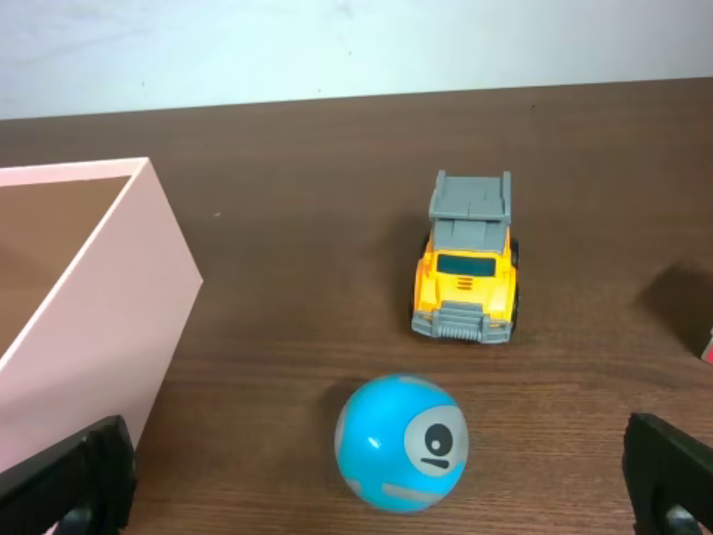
What's the straight distance from the surface at [357, 48] over to the ball located at [400, 443]? Use inches. Format: JSON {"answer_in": 19.2}
Which of the surface at [687, 186] and the ball located at [400, 443] is the camera farther from? Format: JSON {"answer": "surface at [687, 186]"}
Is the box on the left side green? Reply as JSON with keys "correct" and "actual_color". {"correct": false, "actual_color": "pink"}
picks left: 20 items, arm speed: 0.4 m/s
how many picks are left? 20 items left
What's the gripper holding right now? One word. Nothing
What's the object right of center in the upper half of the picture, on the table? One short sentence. It's a yellow and gray toy truck.
what depth is the surface at [15, 315] at
Use inches. Format: JSON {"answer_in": 13.9}
